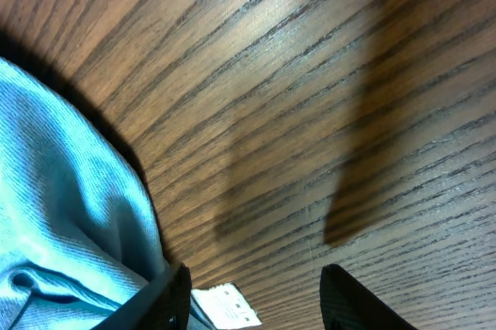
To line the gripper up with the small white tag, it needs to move 1.4 cm to the left.
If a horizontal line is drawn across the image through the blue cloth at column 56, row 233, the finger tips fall below it.
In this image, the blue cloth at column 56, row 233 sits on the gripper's left.
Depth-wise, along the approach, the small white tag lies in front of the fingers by 2.5 cm.
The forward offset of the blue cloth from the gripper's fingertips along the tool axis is 0.7 cm.
